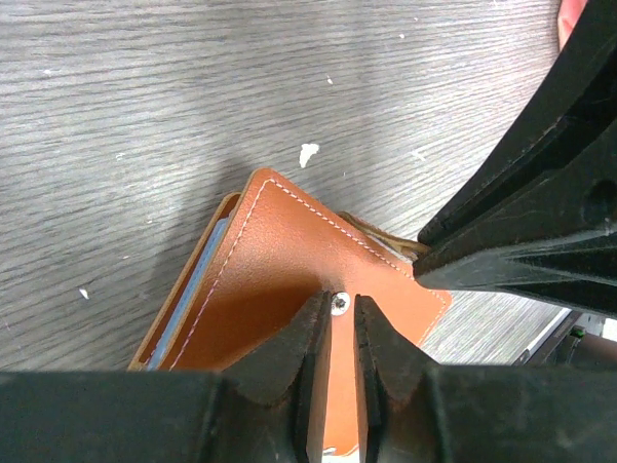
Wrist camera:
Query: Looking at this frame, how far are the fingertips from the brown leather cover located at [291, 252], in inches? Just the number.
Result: 1.0
